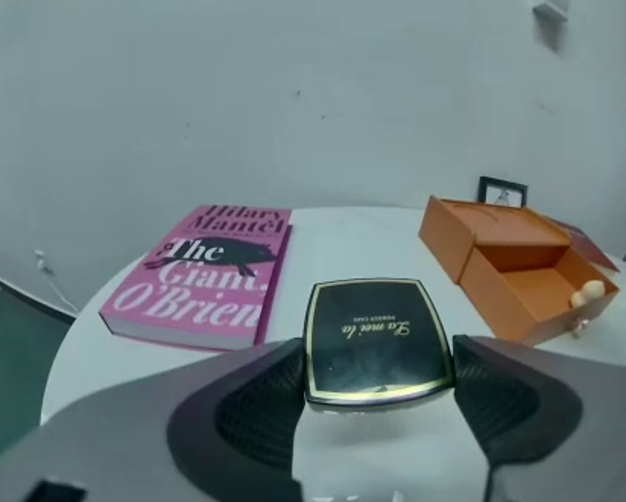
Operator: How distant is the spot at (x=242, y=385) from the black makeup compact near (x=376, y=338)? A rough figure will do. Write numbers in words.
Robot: Five centimetres
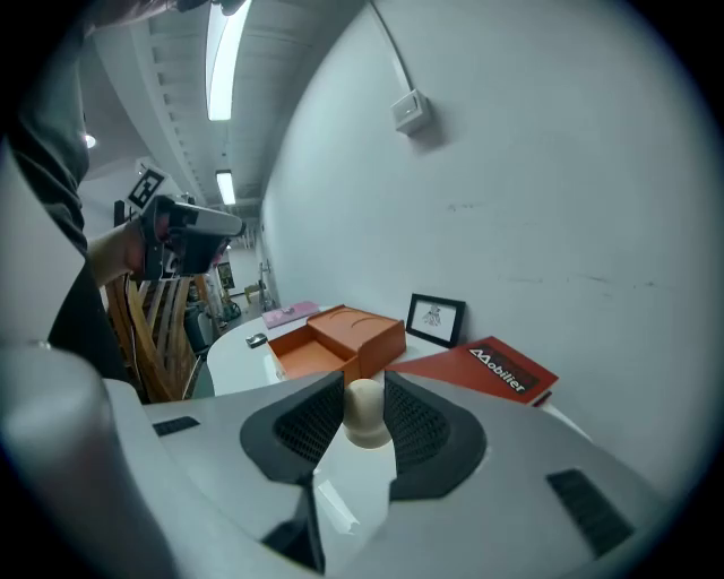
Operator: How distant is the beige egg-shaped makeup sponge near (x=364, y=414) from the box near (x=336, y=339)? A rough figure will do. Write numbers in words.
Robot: Twenty-eight centimetres
